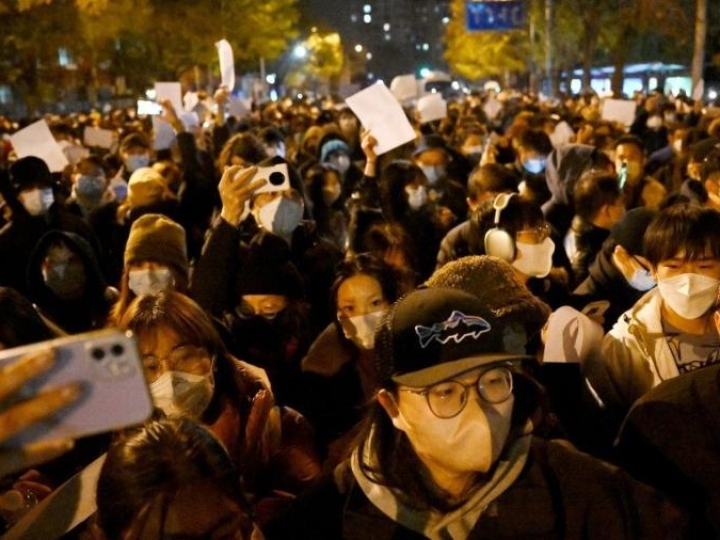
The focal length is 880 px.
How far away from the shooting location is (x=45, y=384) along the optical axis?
1.15 metres

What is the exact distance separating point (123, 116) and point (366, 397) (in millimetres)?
20438

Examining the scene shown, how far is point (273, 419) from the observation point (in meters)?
3.11

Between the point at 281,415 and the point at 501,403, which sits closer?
the point at 501,403

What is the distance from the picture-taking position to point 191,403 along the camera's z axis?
10.1 feet

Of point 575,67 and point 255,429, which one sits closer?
point 255,429

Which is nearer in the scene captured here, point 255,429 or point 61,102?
point 255,429

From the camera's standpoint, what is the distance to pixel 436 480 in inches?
86.4

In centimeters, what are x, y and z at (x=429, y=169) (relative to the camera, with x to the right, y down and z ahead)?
(65, -94, 819)

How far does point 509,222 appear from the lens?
14.9 feet

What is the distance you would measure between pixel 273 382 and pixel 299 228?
72.7 inches

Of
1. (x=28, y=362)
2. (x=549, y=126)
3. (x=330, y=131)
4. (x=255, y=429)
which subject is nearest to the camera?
(x=28, y=362)

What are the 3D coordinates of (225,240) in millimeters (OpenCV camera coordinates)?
(-723, -158, 4775)

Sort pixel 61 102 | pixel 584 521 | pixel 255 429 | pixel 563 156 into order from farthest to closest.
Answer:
pixel 61 102 → pixel 563 156 → pixel 255 429 → pixel 584 521

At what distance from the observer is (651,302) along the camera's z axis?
339cm

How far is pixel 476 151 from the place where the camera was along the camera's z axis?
11227 mm

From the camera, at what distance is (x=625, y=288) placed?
423 cm

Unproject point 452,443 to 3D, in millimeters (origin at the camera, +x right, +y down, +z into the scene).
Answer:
(223, 417, 2111)

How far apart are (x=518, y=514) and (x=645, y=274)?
7.53 feet

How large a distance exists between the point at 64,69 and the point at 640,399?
4666 centimetres

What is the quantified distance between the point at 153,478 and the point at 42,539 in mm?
293

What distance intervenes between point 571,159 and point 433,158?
50.4 inches

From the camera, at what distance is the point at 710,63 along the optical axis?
1658 inches
